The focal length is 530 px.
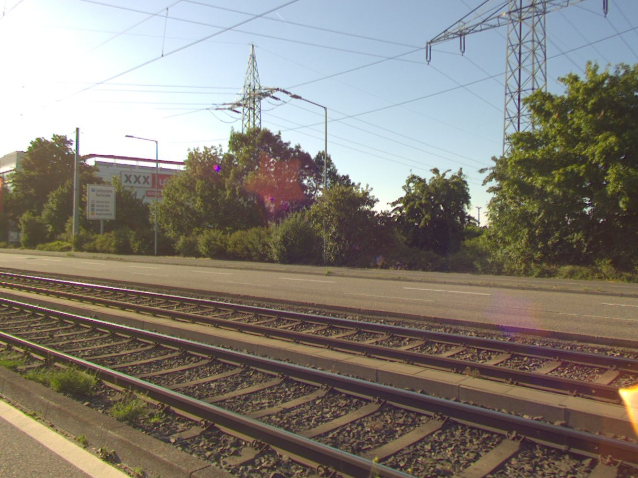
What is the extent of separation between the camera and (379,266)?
25936mm

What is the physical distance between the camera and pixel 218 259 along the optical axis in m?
35.3

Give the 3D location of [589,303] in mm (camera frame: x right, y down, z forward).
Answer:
(6863, 1602, 13516)

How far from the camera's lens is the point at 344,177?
45.7 m

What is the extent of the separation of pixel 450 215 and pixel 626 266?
16585 millimetres

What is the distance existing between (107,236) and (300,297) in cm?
3636

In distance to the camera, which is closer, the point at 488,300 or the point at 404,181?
the point at 488,300

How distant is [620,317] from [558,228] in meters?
10.8

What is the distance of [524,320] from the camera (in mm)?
10086

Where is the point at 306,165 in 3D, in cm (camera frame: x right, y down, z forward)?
(-110, -612, 4525)

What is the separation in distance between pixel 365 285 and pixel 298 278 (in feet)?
14.7

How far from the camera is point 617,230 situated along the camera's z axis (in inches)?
762

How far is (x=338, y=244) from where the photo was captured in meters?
27.9

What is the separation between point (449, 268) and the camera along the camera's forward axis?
77.1ft

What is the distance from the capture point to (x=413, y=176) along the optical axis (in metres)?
36.0

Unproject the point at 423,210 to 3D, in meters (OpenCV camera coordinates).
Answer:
(6.79, -1.80, 34.65)

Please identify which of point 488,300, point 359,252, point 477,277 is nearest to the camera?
point 488,300

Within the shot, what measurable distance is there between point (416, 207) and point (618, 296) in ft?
60.2

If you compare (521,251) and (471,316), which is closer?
(471,316)

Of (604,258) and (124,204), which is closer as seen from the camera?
(604,258)

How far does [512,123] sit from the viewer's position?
4035 centimetres

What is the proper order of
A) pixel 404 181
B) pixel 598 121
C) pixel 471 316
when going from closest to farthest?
1. pixel 471 316
2. pixel 598 121
3. pixel 404 181

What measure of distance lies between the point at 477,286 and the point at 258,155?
2854 centimetres
